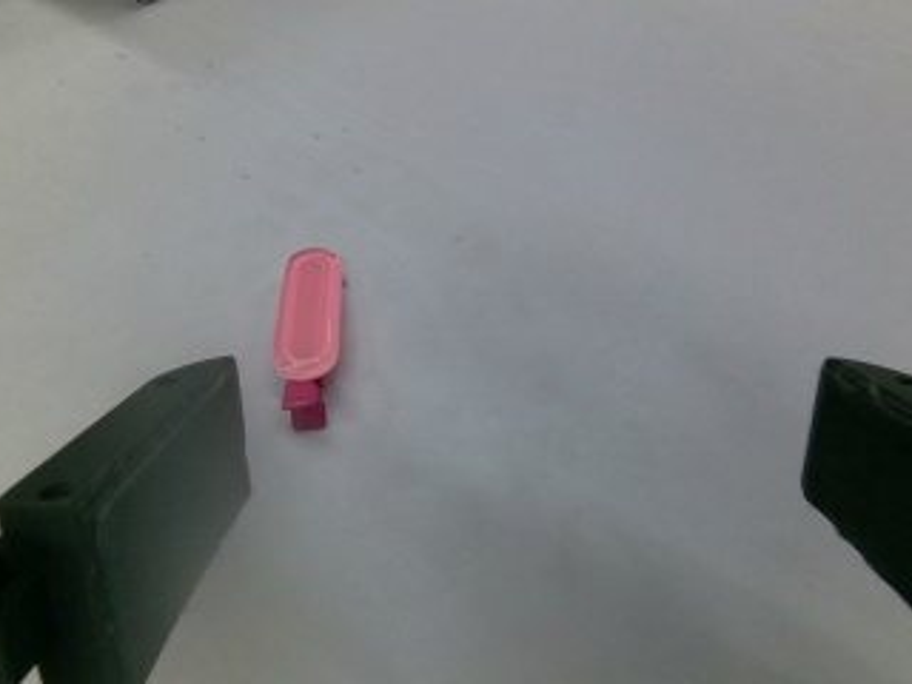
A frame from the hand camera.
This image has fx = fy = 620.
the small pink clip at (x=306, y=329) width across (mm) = 16
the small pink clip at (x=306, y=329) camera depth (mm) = 151
